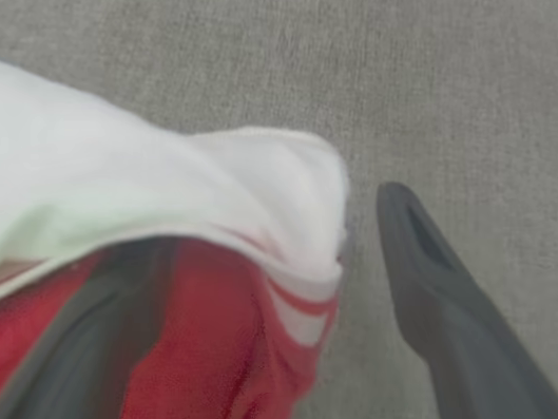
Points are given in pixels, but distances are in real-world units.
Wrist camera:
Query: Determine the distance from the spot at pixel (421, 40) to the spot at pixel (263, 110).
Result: about 2.7 inches
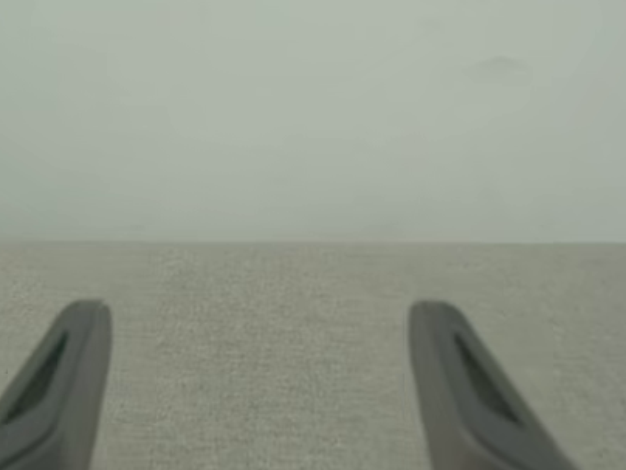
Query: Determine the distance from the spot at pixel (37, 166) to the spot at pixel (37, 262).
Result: about 8.1 inches
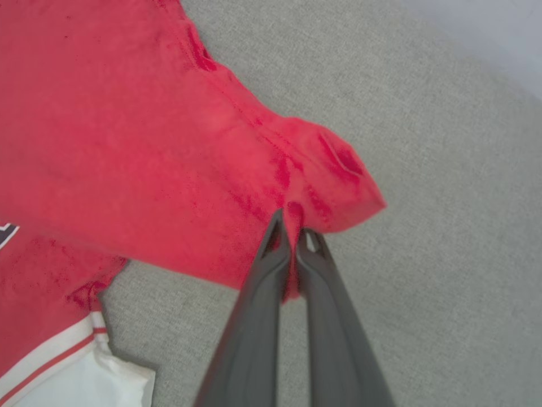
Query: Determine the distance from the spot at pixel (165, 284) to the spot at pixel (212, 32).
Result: about 7.3 inches
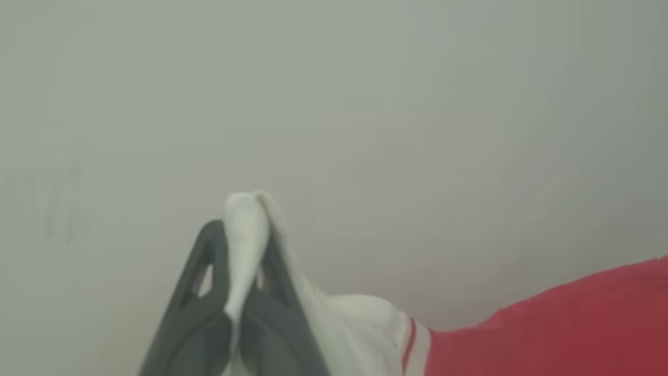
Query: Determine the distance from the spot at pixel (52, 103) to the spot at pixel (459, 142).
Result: about 11.0 inches
